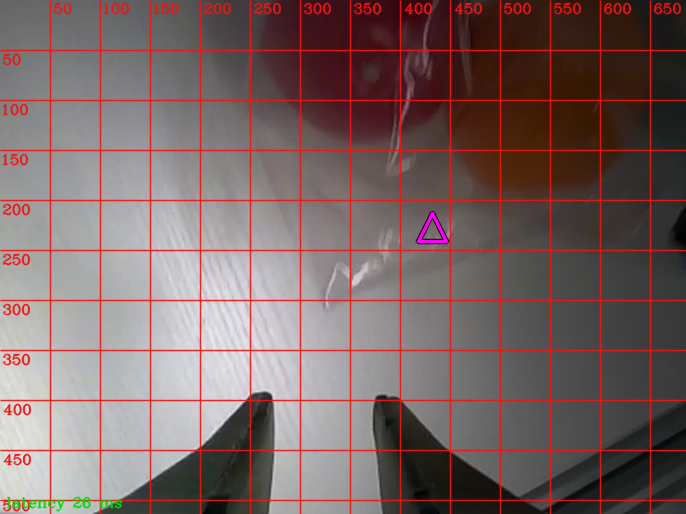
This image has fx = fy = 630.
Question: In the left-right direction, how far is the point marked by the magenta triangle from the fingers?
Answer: Right by 4.8 centimeters.

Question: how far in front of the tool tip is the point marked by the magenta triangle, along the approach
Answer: 16.2 centimeters.

